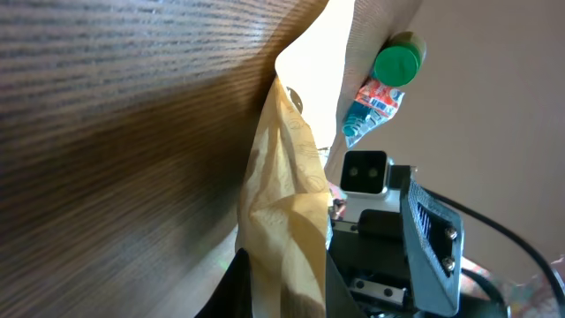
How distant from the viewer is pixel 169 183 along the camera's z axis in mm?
99

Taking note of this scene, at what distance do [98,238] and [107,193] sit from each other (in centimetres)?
1.6

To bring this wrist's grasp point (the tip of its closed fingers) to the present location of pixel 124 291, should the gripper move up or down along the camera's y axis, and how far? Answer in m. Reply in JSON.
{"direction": "down", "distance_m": 0.018}

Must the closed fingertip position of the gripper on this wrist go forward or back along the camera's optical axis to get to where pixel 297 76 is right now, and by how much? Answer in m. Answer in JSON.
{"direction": "forward", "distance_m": 0.040}

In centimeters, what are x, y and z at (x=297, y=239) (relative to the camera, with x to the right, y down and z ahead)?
(0.4, 2.2, 8.0)

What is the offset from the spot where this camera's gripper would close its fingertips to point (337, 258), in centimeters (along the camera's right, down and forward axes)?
(4.3, 4.3, 12.6)

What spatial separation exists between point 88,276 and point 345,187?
0.204 meters

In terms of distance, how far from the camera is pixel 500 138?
70.6 cm

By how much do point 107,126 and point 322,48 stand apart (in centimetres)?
11.6

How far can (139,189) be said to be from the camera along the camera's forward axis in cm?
8.6

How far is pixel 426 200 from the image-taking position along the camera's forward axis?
158 mm

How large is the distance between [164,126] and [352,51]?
224 mm

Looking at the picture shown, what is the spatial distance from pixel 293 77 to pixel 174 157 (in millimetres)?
68

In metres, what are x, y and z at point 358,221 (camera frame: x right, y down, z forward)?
(0.061, 0.049, 0.229)

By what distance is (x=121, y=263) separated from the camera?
3.88 inches

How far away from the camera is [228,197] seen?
16.6 cm

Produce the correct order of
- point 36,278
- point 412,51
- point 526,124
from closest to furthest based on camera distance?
1. point 36,278
2. point 412,51
3. point 526,124

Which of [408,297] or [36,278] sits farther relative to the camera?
[408,297]

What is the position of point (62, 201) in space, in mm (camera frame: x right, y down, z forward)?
(-49, 9, 62)

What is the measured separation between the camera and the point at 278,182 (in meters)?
0.095

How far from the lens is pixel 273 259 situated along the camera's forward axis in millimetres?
82

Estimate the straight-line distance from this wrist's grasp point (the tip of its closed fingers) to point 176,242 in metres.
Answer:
0.061

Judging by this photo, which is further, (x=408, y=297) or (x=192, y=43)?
(x=408, y=297)

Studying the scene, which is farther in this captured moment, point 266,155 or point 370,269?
point 370,269

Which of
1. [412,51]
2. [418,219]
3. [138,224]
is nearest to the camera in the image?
[138,224]

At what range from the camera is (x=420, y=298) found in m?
0.159
